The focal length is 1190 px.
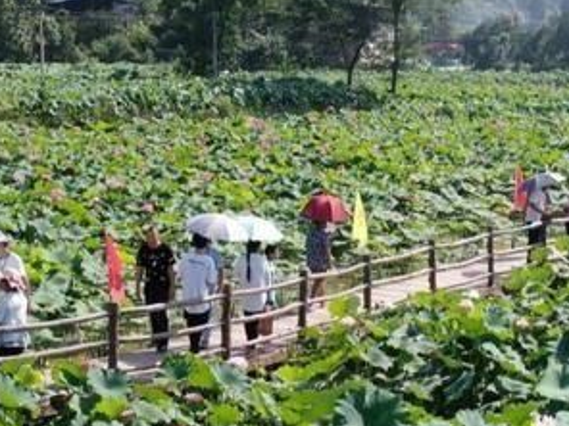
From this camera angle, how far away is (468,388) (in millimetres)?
7905

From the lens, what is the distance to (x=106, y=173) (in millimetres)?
18672

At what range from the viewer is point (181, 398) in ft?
24.5

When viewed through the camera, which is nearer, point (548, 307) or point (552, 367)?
point (552, 367)

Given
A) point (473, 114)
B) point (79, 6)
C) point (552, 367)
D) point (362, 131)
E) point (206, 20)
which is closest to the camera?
point (552, 367)

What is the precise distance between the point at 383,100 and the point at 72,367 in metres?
31.3

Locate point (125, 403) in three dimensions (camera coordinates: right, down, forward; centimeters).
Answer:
(-93, 112, 698)

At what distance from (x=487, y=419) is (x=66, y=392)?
2604 mm

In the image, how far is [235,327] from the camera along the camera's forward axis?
1123cm

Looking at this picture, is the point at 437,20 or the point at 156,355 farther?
the point at 437,20

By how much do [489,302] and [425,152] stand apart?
14.7 metres

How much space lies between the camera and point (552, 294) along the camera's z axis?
34.3ft

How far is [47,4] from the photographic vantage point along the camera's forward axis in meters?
62.8

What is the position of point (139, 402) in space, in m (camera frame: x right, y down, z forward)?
(-0.85, 1.11, 7.02)

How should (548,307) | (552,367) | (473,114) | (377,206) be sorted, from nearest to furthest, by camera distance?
1. (552,367)
2. (548,307)
3. (377,206)
4. (473,114)

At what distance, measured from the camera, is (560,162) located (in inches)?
972

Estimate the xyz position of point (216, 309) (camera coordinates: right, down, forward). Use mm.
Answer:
(-609, 865, 10640)

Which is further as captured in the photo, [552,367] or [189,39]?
[189,39]

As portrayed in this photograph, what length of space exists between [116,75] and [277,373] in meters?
36.1

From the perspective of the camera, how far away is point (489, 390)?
7853 millimetres

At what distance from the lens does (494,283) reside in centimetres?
1338

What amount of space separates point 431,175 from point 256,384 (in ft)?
45.8

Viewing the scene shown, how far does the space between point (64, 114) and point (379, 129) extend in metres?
7.55
